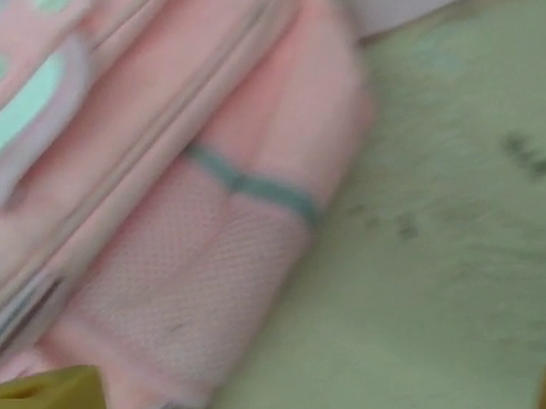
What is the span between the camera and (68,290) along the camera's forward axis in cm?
20.7

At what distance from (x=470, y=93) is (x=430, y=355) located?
0.136 m

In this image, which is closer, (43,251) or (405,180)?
(43,251)

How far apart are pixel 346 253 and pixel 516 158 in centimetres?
9.9

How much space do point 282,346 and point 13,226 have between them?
0.119 m

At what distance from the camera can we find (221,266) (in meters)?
0.216

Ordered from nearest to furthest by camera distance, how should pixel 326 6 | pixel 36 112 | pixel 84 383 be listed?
pixel 84 383
pixel 36 112
pixel 326 6

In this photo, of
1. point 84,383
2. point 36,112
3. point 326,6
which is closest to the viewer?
point 84,383

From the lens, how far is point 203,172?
23.1 centimetres

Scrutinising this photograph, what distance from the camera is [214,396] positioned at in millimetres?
243

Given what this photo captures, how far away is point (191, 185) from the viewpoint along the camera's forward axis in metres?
0.228

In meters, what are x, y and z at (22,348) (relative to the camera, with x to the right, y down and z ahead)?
(-0.085, 0.049, 0.201)

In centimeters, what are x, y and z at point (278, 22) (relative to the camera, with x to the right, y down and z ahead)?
(0.2, -7.8, 24.0)

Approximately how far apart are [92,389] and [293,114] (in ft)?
0.516

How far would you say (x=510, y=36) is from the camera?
29.9 cm

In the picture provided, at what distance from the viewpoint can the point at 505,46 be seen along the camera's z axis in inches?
11.67

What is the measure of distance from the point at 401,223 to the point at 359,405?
84mm

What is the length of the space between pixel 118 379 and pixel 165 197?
0.227 ft

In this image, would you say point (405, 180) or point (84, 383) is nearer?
point (84, 383)

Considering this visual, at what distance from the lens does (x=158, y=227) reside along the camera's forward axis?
0.727 ft

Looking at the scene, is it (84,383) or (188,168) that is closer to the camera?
(84,383)

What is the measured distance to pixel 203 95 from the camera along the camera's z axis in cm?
22.3

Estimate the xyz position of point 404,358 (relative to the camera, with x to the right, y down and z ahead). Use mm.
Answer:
(57, 67, 244)
